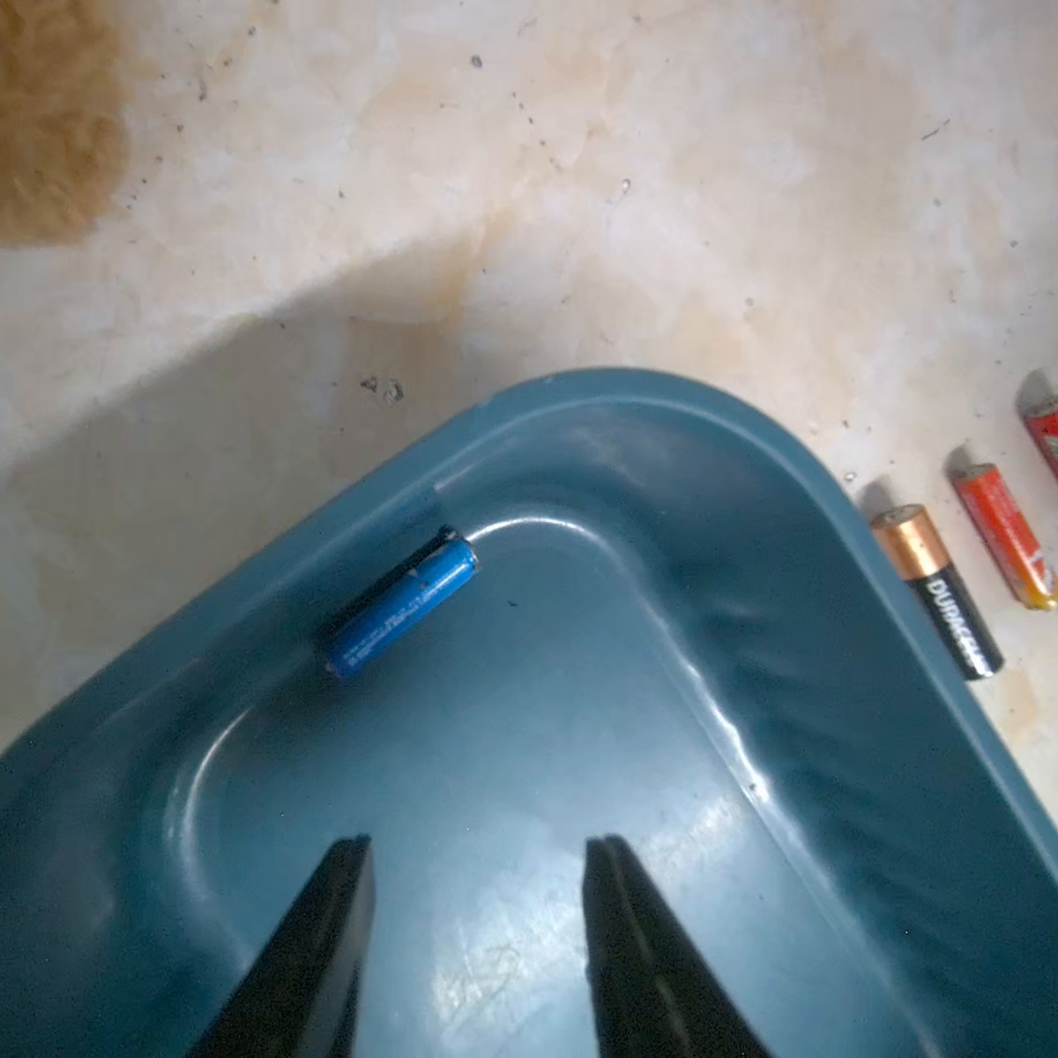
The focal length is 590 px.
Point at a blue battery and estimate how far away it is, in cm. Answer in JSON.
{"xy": [383, 622], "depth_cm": 13.9}
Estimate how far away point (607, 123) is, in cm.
16.8
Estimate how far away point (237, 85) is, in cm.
15.2
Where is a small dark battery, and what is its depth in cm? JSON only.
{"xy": [905, 531], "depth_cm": 16.6}
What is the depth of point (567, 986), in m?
0.150
